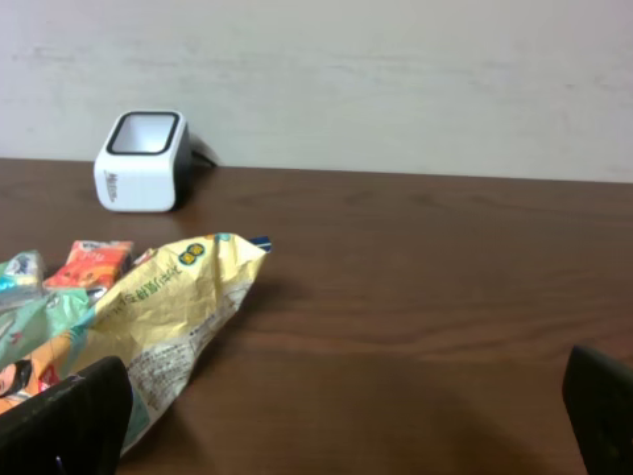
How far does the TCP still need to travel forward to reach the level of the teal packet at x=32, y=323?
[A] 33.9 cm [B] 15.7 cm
[B]
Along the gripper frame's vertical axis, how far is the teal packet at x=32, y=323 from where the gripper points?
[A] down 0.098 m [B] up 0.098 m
[A]
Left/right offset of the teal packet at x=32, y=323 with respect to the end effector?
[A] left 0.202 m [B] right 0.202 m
[A]
